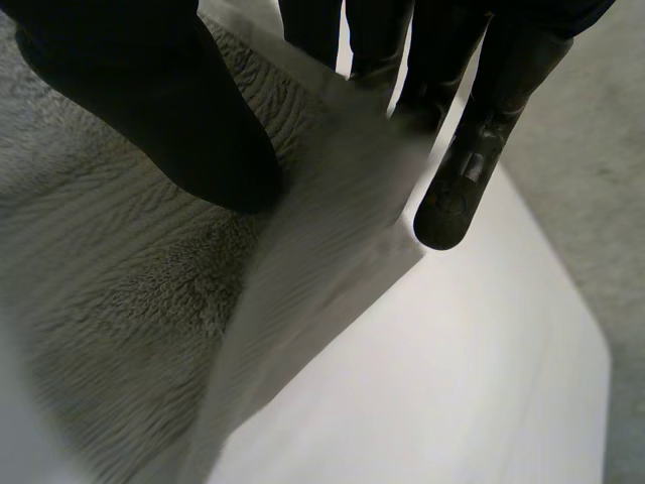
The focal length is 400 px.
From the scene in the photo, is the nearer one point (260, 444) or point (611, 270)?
point (260, 444)

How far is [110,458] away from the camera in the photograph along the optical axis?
0.14m

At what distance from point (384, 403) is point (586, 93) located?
507 mm

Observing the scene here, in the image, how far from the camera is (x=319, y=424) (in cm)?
19.9

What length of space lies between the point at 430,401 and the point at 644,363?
507 millimetres

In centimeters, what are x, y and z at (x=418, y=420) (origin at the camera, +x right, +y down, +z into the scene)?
(6.2, 11.3, 24.4)

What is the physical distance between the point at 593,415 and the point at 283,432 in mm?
419

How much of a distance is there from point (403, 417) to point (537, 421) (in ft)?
0.59

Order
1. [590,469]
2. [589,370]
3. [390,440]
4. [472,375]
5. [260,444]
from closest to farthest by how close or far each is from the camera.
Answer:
1. [260,444]
2. [390,440]
3. [472,375]
4. [590,469]
5. [589,370]

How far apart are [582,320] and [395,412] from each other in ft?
1.45

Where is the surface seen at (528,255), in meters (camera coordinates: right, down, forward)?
(0.263, 0.021, 0.496)

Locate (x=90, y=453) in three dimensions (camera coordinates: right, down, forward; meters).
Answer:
(-0.078, 0.073, 0.134)

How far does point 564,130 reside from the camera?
539 millimetres

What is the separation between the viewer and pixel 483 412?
290mm

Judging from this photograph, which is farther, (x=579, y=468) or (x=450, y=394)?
(x=579, y=468)

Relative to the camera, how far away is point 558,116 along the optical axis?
1.763ft

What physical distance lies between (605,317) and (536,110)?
0.32 metres

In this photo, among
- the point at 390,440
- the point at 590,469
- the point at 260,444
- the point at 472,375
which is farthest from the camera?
the point at 590,469

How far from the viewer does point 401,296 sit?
28.2 centimetres

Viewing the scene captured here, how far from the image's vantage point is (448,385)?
0.28 metres

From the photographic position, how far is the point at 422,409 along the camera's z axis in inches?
9.83

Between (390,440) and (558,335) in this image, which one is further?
(558,335)

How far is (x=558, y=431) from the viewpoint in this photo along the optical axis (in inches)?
14.26
